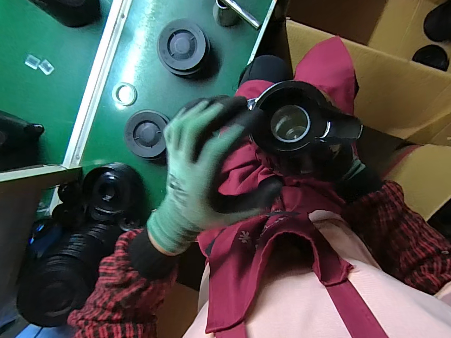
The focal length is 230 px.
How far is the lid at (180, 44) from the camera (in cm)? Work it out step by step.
Endpoints: (183, 18), (183, 76)
Actual span ≈ 13.5 cm
Apparent span = 76 - 18 = 58 px
Distance from the camera = focal length · actual span / apparent span = 230 · 13.5 / 58 = 53.5 cm
